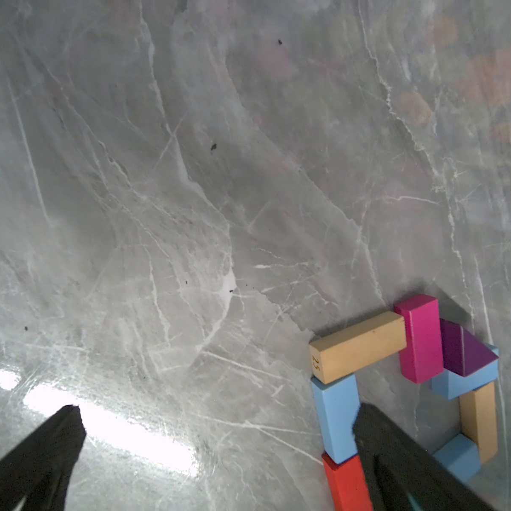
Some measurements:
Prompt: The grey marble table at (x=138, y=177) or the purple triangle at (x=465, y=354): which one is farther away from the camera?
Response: purple triangle

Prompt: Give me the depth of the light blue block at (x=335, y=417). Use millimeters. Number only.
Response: 206

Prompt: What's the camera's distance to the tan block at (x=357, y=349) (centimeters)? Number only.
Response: 20.5

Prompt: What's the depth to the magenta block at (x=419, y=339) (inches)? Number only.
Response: 8.8

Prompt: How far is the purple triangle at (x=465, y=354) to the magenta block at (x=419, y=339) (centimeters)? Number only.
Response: 3.5

